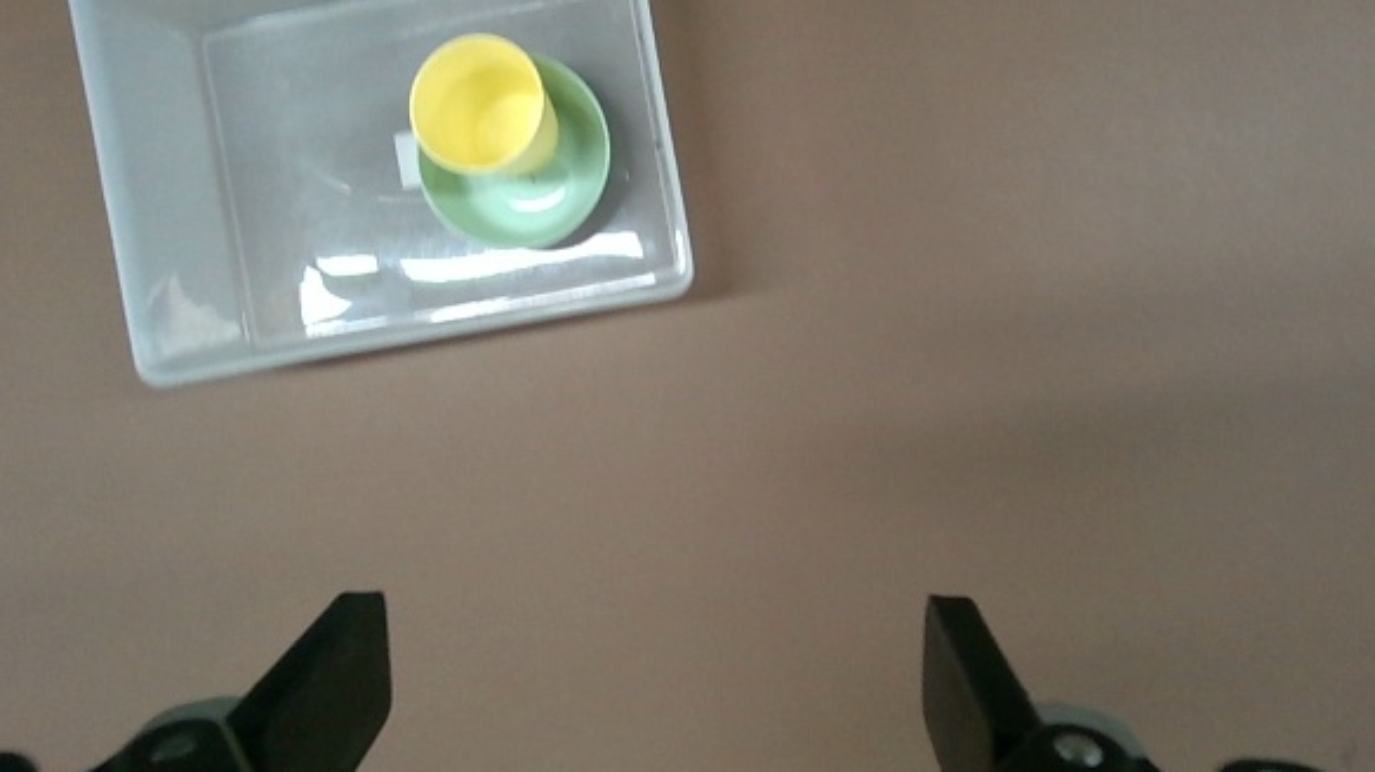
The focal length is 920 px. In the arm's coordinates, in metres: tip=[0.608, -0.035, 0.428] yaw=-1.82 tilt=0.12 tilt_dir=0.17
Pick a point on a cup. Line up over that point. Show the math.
Cup: pixel (474, 104)
Where the gripper would land: (732, 415)
Gap right in the image ≈ -0.141 m
Gap up in the image ≈ 0.187 m
Image right, in the arm's axes = (cos(yaw), sin(yaw)) = (cos(-1.82), sin(-1.82)) = (-0.247, -0.969)
Image up, in the arm's axes = (-sin(yaw), cos(yaw)) = (0.969, -0.247)
Move = gap right × image right + gap up × image up = -0.141 × (-0.247, -0.969) + 0.187 × (0.969, -0.247) = (0.216, 0.090) m
Goal = tip + move = (0.608, -0.035) + (0.216, 0.090) = (0.824, 0.055) m
Distance to move = √(0.216² + 0.090²) = 0.234 m
Lined up to begin with (within 0.02 m)? 0.234 ≥ 0.02, so no
